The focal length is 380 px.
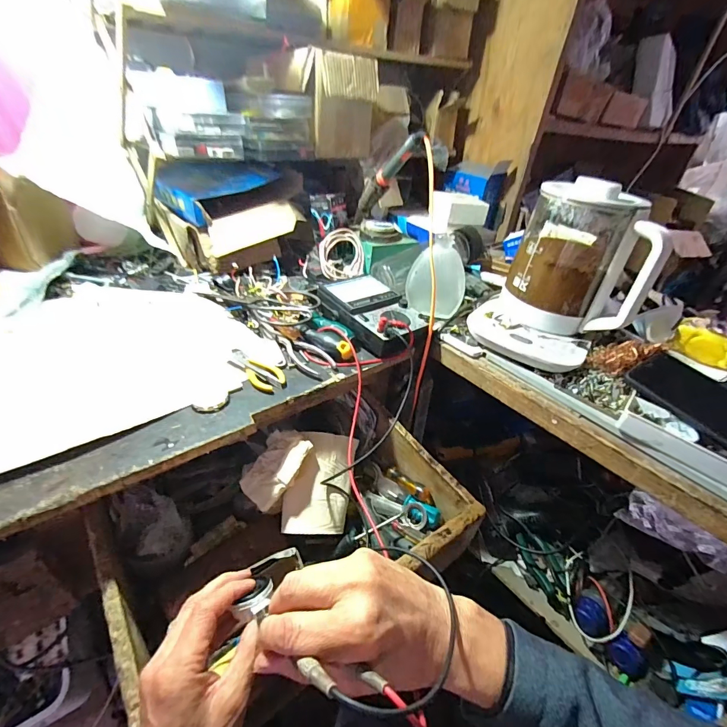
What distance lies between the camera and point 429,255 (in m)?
0.60

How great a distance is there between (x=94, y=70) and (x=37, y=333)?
567 mm

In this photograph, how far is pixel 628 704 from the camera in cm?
26.7

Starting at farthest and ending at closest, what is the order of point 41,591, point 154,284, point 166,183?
point 166,183 > point 154,284 > point 41,591

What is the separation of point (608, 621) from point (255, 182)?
0.94 metres

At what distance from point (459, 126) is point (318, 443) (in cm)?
97.6

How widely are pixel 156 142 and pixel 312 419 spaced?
1.734 ft

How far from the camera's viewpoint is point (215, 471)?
1.707 feet

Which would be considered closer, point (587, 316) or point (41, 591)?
point (41, 591)

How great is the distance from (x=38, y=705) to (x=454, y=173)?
135.6 centimetres

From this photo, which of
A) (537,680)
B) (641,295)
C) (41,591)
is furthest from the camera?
(641,295)

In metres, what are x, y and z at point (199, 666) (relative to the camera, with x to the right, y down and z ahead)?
(-0.116, 0.215, 0.272)

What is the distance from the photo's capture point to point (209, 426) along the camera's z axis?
43.4 centimetres

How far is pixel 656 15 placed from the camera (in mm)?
1284

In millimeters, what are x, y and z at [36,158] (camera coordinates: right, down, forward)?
(-514, -323, 603)

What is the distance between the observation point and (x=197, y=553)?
46.9cm

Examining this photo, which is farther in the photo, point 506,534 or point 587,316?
point 506,534

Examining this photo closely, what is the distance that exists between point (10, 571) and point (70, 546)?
0.201 ft

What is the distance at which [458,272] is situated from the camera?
1.993ft

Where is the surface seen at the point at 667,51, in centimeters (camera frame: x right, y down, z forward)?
(91.9, -94.1, 115.8)

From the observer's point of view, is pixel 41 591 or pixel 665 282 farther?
pixel 665 282

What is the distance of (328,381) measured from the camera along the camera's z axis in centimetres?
51.4

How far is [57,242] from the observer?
2.202ft
